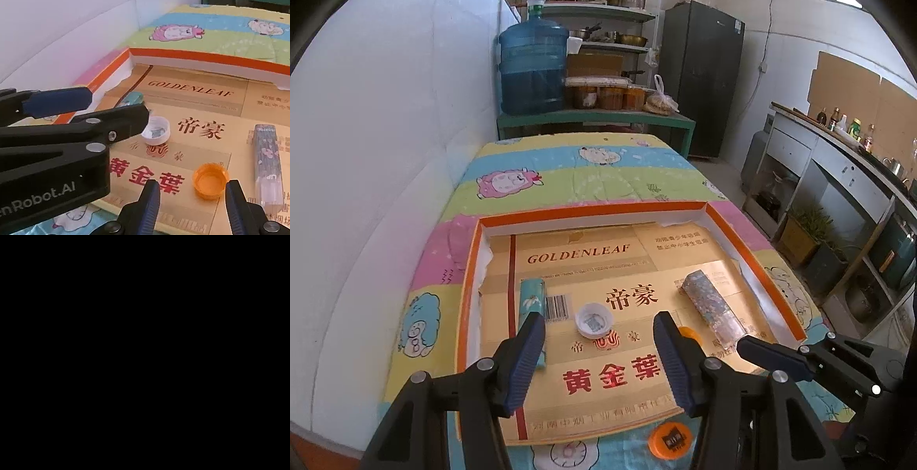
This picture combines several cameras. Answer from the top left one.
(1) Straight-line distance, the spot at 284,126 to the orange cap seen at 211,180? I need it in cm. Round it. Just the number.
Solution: 11
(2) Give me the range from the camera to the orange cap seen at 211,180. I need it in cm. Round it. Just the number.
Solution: 17
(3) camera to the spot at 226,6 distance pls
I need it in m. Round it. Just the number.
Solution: 0.57
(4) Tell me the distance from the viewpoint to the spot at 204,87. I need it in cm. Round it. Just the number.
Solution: 27
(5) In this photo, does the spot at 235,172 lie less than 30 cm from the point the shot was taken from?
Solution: yep
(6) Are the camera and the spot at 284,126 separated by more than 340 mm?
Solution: nope
